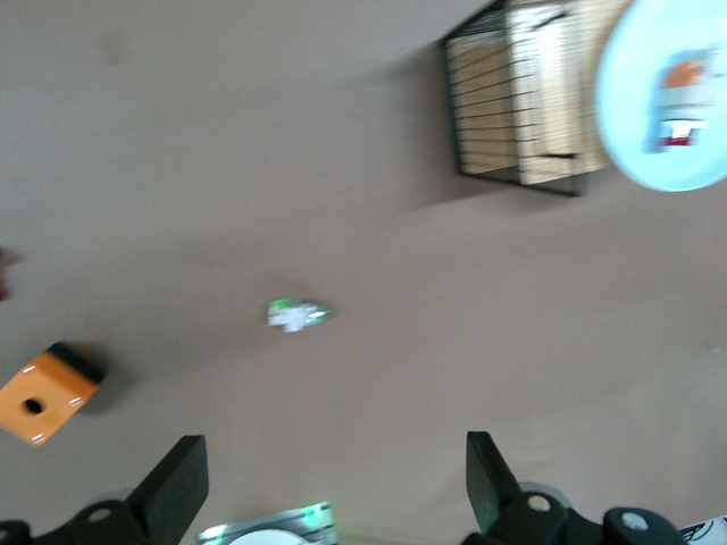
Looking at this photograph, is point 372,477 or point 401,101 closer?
point 401,101

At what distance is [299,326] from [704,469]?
2.566ft

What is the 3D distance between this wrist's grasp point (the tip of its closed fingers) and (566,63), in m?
0.368

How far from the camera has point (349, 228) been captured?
549 mm

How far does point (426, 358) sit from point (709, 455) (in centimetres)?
58.1

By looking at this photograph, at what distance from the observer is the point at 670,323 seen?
0.673 m

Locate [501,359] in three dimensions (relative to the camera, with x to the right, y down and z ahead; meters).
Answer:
(0.197, 0.120, 0.644)

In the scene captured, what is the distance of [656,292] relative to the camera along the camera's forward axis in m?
0.652

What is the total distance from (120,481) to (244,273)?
35.0cm

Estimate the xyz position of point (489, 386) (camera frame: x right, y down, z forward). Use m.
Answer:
(0.182, 0.163, 0.654)

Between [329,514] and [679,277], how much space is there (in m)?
0.642

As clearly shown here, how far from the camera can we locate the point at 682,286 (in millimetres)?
657

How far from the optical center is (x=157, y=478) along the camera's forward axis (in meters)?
0.120

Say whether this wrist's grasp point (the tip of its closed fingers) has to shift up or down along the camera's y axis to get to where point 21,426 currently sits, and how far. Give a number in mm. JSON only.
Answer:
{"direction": "down", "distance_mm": 103}

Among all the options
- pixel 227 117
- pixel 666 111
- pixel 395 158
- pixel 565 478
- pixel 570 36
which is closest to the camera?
pixel 570 36

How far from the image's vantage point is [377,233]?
55.7cm

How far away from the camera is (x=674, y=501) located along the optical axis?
2.608 ft

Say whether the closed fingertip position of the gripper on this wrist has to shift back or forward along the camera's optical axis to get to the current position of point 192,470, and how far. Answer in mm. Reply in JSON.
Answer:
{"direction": "back", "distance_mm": 27}

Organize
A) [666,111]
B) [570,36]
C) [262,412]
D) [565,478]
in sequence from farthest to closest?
[565,478]
[262,412]
[666,111]
[570,36]

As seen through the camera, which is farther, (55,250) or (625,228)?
(625,228)

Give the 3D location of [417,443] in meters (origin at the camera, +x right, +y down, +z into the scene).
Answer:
(0.076, 0.251, 0.665)

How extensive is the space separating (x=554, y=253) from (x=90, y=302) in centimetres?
60.0

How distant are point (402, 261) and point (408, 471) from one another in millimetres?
338

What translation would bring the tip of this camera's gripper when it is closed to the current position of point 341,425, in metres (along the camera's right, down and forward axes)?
(-0.027, 0.151, 0.470)

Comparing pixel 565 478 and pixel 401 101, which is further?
pixel 565 478

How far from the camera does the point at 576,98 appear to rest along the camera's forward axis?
1.255 ft

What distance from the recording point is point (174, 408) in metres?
0.583
